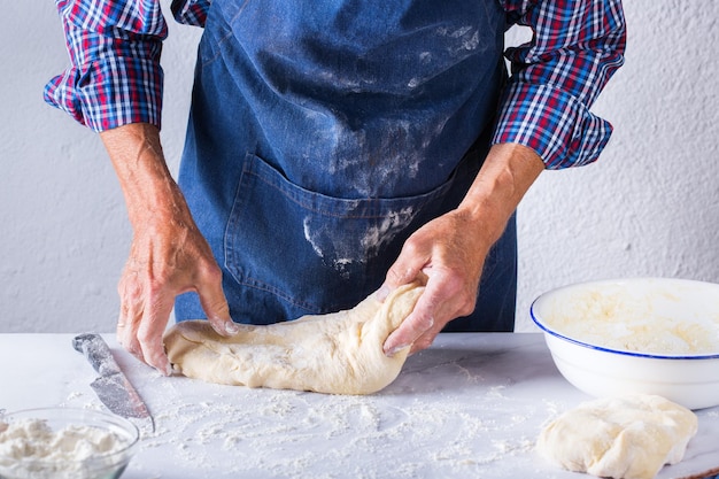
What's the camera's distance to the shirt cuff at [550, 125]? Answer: Estimated at 5.3 ft.
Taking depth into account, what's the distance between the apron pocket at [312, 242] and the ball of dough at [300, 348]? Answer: approx 0.5 ft
